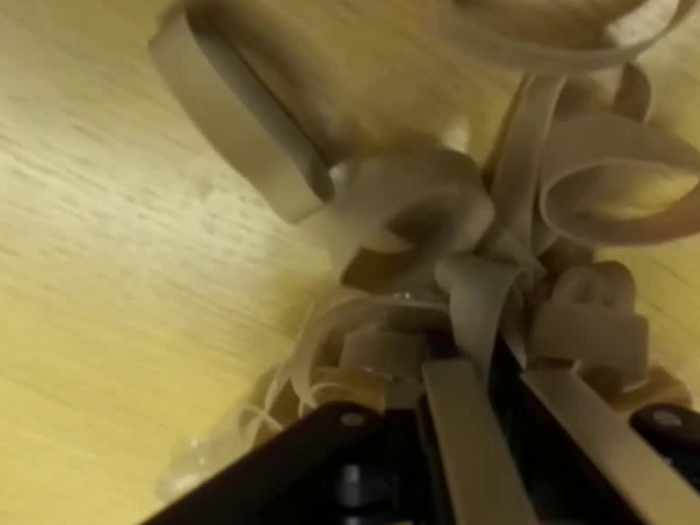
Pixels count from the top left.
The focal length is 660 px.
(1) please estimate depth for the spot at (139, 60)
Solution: 0.162 m
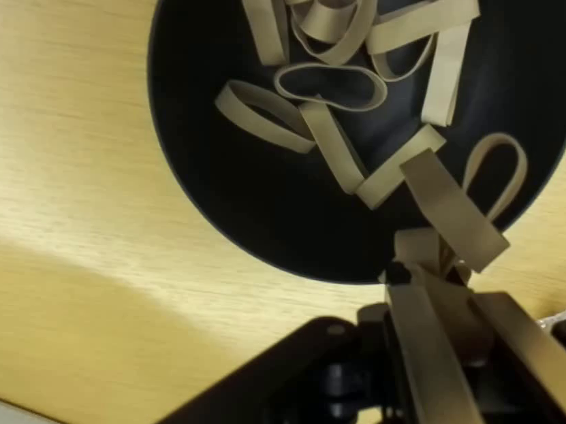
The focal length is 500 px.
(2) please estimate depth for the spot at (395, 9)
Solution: 0.241 m
